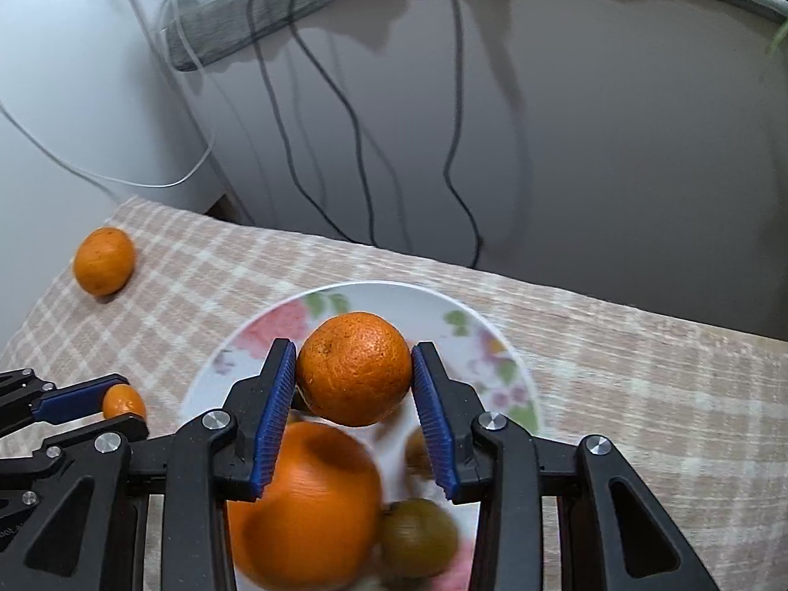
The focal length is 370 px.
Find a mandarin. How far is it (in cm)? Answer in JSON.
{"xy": [354, 368], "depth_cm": 10.5}
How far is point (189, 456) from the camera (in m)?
0.06
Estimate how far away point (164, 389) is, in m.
0.23
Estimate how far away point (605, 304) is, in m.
0.18
